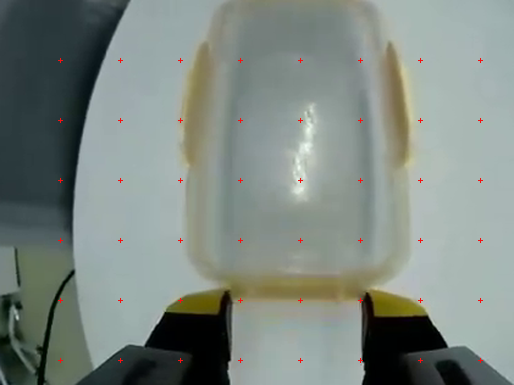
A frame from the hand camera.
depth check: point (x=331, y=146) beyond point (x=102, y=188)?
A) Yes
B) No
B
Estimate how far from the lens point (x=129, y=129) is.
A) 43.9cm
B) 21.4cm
B
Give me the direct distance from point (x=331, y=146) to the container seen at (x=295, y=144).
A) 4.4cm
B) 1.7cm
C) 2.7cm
C
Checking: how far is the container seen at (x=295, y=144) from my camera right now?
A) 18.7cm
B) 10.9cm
A
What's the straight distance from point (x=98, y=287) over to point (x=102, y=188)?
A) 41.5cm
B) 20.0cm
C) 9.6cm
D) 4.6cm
C
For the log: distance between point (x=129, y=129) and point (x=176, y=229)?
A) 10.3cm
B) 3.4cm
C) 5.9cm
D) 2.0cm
A
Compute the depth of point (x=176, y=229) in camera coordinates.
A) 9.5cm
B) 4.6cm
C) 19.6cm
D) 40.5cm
C
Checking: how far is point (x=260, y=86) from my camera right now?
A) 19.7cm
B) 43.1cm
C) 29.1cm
A
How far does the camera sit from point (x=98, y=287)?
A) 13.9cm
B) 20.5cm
B
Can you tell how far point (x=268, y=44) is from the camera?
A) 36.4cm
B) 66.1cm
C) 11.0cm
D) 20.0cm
D
